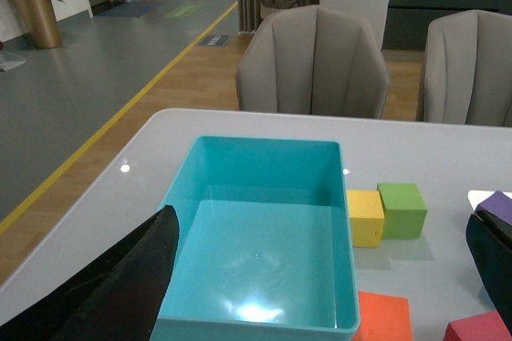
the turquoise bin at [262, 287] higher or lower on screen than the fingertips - Lower.
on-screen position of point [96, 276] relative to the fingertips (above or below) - Below.
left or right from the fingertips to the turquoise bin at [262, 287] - Left.
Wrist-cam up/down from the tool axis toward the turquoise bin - Down.
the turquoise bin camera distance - 18.9 inches.
